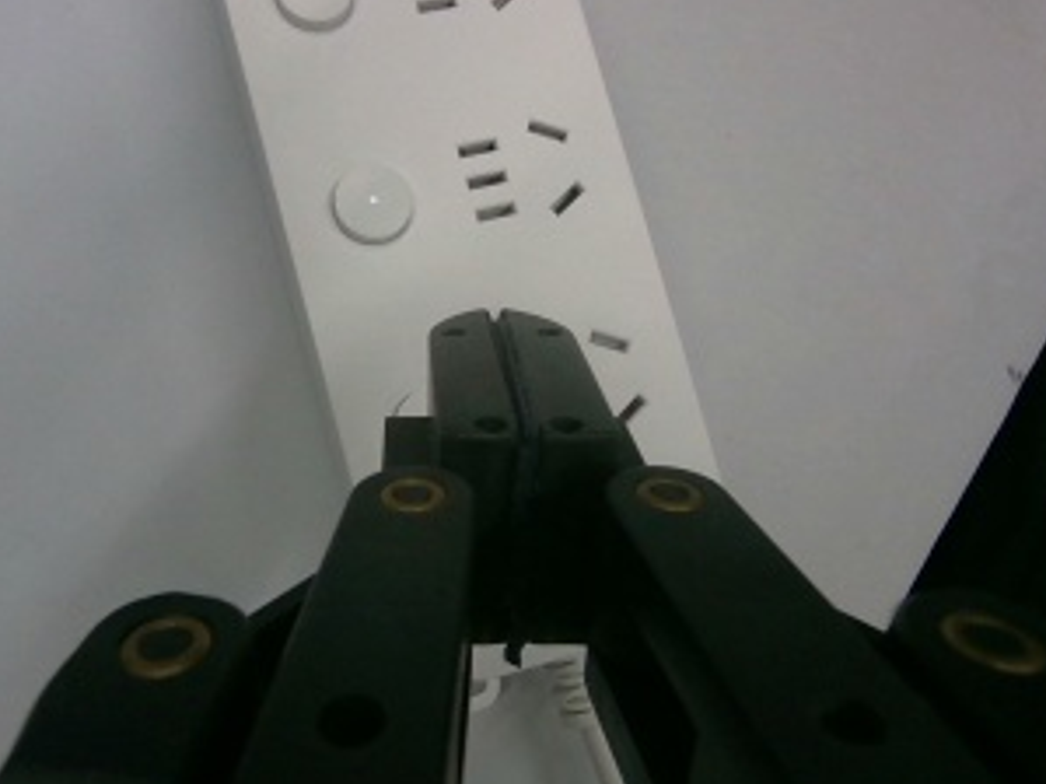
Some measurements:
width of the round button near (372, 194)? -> 1.4 centimeters
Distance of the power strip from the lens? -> 14.2 centimeters
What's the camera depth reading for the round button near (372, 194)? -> 13.9 centimeters
